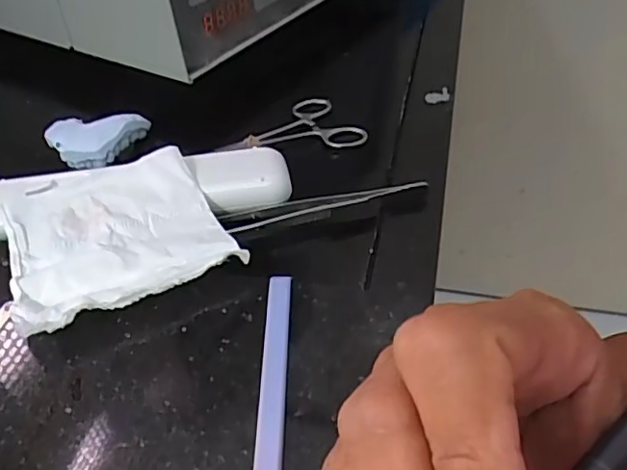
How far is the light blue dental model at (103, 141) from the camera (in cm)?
39.0
